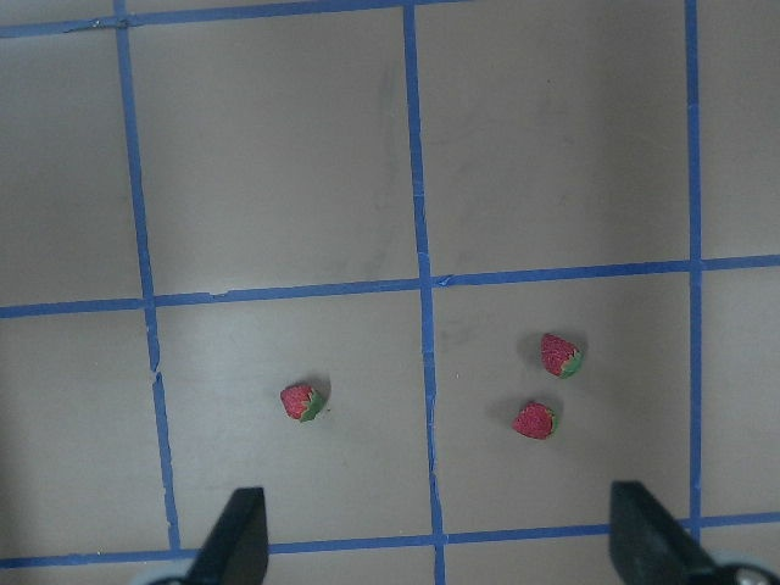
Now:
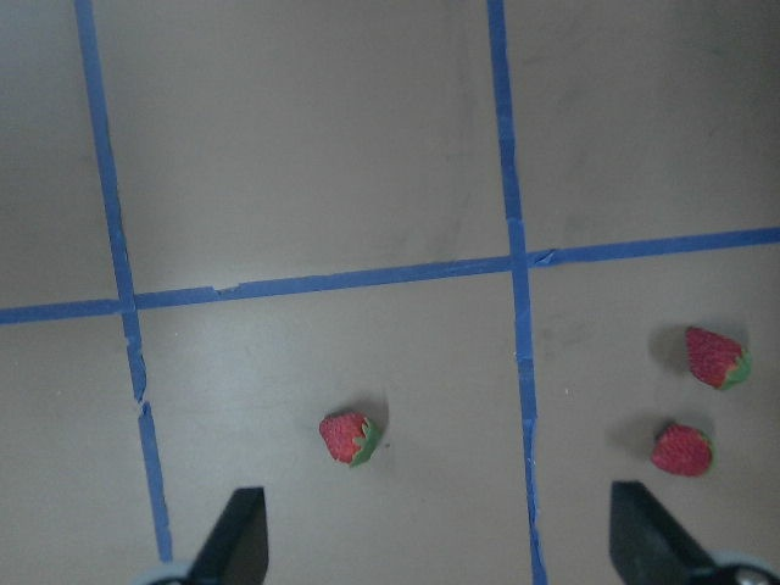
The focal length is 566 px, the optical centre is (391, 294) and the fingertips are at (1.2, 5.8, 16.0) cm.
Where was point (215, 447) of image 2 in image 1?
[206, 407]
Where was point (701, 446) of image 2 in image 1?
[546, 418]
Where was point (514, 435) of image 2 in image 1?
[420, 406]
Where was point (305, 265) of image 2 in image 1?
[275, 279]
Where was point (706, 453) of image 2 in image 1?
[548, 423]
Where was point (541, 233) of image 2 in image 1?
[441, 263]
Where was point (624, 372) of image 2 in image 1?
[498, 363]
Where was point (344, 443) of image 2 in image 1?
[295, 405]
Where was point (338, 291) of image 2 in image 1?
[297, 299]
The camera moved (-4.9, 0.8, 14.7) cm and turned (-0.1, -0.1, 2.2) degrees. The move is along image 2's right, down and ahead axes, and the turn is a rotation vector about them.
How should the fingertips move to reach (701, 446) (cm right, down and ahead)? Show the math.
Same point in image 1: (546, 418)
Lens distortion: small
With the camera's turn undone = (546, 418) rotated by (0.1, 0.1, -2.2) degrees = (552, 411)
Parallax in x = 552 − 701 = -149 px
Pixels from centre = 552 − 391 = 161 px
Depth = (focal length × move right − pixels from centre × move ahead) / parallax = (566 × (-4.9) − 161 × 14.7) / (-149) = (-2773.4 − 2366.7) / (-149) = -5140.1 / (-149) = 34.5 cm
Right of the camera = (x − centre x) × depth / focal length = (701 − 391) × 34.5 / 566 = 18.9 cm
Down from the camera = (y − centre y) × depth / focal length = (446 − 294) × 34.5 / 566 = 9.3 cm
Offset = (right, down, depth) − fingertips = (18.9, 9.3, 34.5) − (1.2, 5.8, 16.0) = (17.7, 3.5, 18.5) cm
Between the fingers? no
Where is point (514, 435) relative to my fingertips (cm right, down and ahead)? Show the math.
Same point in image 1: (420, 406)
Lens distortion: small
With the camera's turn undone = (420, 406) rotated by (0.1, 0.1, -2.2) degrees = (425, 404)
Parallax in x = 425 − 514 = -89 px
Pixels from centre = 425 − 391 = 34 px
Depth = (focal length × move right − pixels from centre × move ahead) / parallax = (566 × (-4.9) − 34 × 14.7) / (-89) = (-2773.4 − 499.8) / (-89) = -3273.2 / (-89) = 36.8 cm
Right of the camera = (x − centre x) × depth / focal length = (514 − 391) × 36.8 / 566 = 8.0 cm
Down from the camera = (y − centre y) × depth / focal length = (435 − 294) × 36.8 / 566 = 9.2 cm
Offset = (right, down, depth) − fingertips = (8.0, 9.2, 36.8) − (1.2, 5.8, 16.0) = (6.8, 3.4, 20.8) cm
Between the fingers? no
